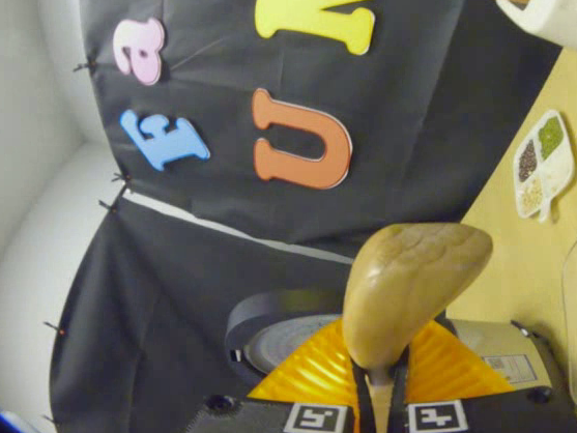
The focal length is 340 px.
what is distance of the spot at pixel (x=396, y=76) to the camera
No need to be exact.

It's about 61 centimetres away.

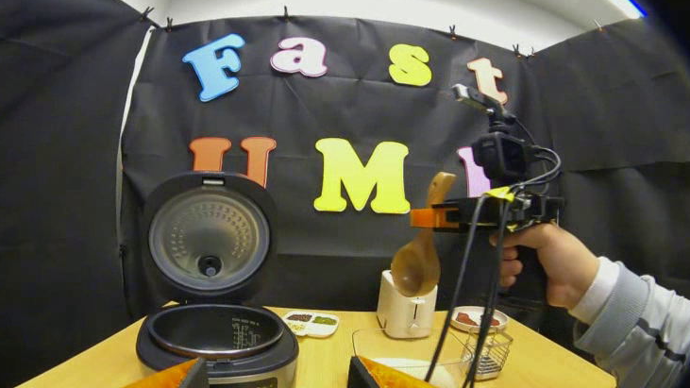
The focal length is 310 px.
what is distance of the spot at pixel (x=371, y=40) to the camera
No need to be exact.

It's about 111 centimetres away.

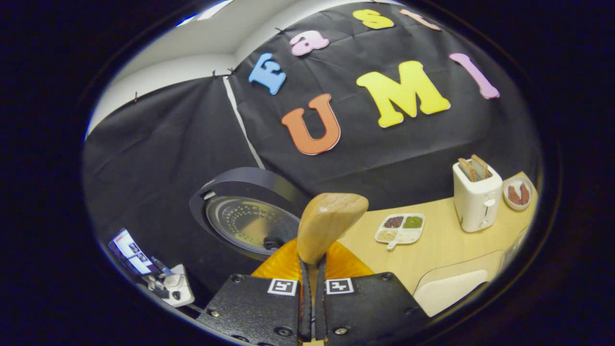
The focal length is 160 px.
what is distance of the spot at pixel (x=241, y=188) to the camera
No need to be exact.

It's about 17 centimetres away.

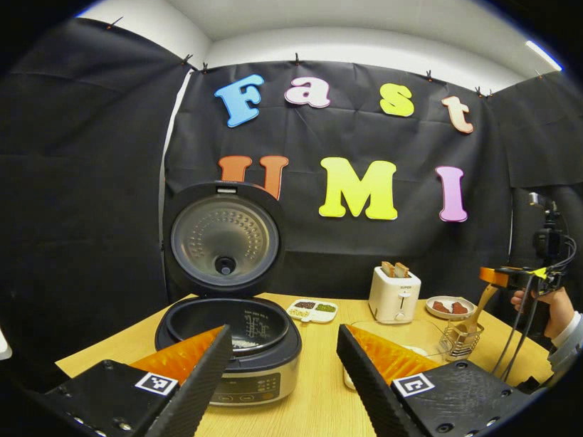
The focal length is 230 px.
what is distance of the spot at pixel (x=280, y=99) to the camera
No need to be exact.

It's about 96 centimetres away.

